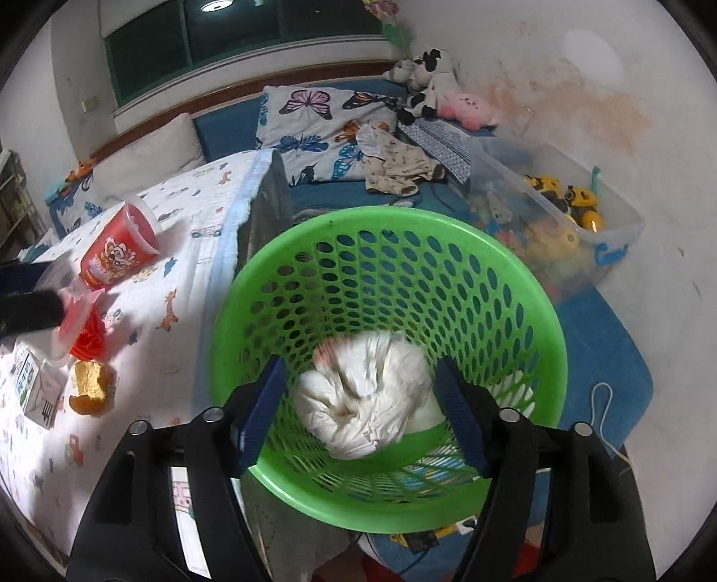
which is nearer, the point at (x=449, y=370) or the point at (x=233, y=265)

point at (x=449, y=370)

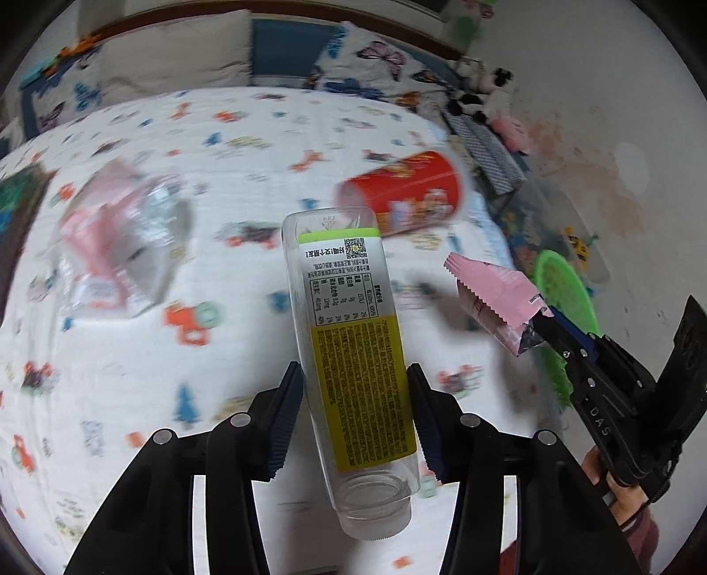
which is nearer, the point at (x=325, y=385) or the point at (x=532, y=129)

point at (x=325, y=385)

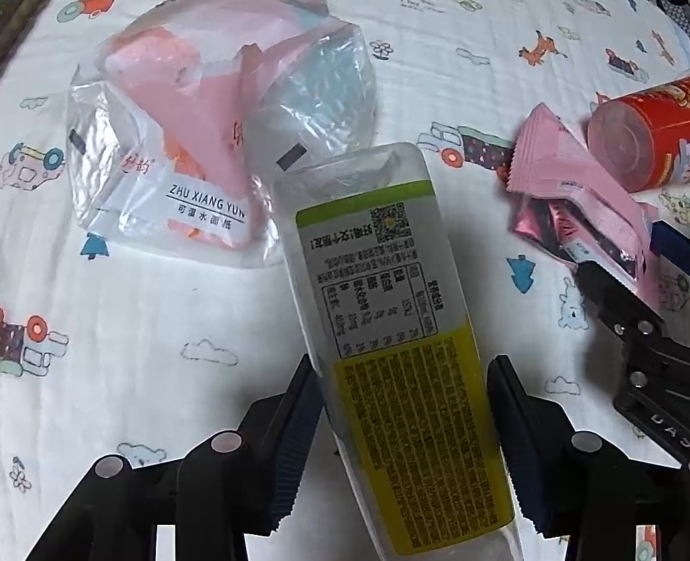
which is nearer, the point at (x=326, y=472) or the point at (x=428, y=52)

point at (x=326, y=472)

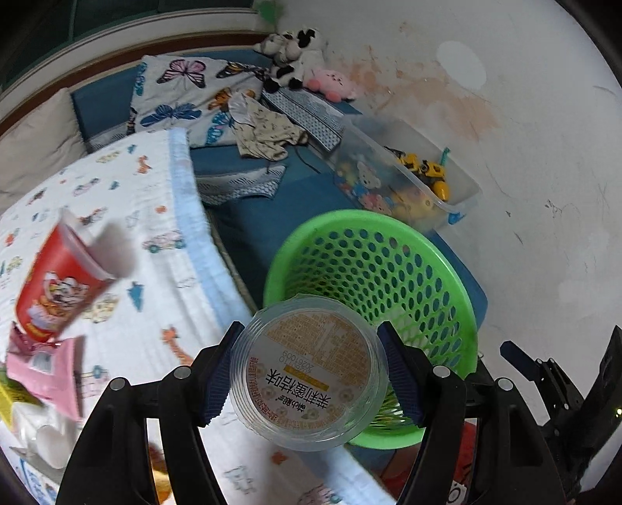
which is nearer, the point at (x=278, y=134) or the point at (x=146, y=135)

point at (x=146, y=135)

